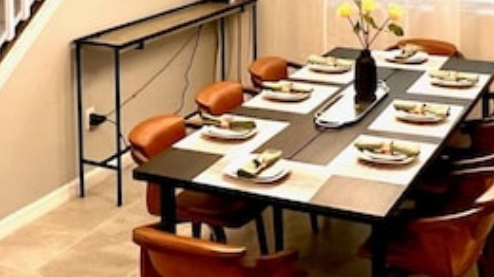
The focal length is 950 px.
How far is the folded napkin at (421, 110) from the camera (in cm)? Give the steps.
Edges: (393, 106), (449, 111)
Physical size ≈ 24.6 cm
Apparent size = √((449 − 393)² + (111 − 106)²) = 56 px
Depth = focal length × physical size / apparent size = 950 × 24.6 / 56 = 417.3 cm
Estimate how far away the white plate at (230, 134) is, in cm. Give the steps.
Edges: (201, 131), (257, 134)
Physical size ≈ 22.5 cm
Apparent size = √((257 − 201)² + (134 − 131)²) = 56 px
Depth = focal length × physical size / apparent size = 950 × 22.5 / 56 = 381.7 cm
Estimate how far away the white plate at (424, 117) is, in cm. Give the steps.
Edges: (395, 117), (445, 119)
Physical size ≈ 21.0 cm
Apparent size = √((445 − 395)² + (119 − 117)²) = 50 px
Depth = focal length × physical size / apparent size = 950 × 21.0 / 50 = 399.0 cm
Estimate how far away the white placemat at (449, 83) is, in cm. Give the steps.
Edges: (414, 81), (484, 87)
Physical size ≈ 33.6 cm
Apparent size = √((484 − 414)² + (87 − 81)²) = 70 px
Depth = focal length × physical size / apparent size = 950 × 33.6 / 70 = 456.0 cm
